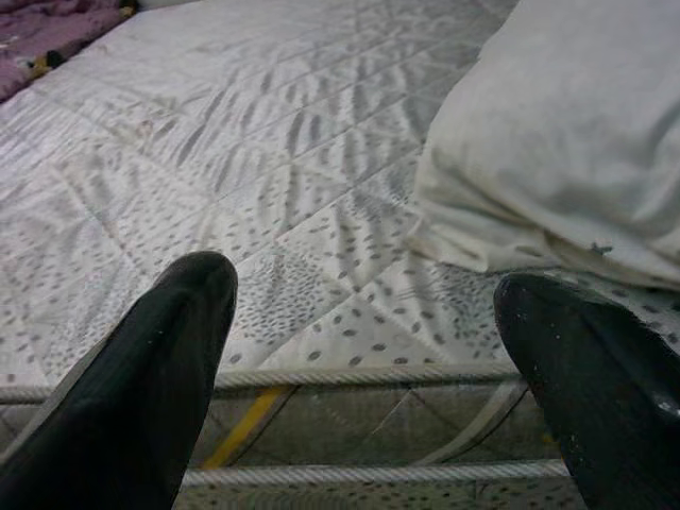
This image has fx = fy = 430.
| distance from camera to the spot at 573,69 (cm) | 26.0 |
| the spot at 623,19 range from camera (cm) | 26.4 |
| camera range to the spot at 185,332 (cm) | 7.2 |
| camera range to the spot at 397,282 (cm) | 31.7 |
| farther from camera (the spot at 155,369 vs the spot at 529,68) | spot at 529,68 |
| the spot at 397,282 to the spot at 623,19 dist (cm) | 21.8 |
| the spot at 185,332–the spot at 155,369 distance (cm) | 1.0 |
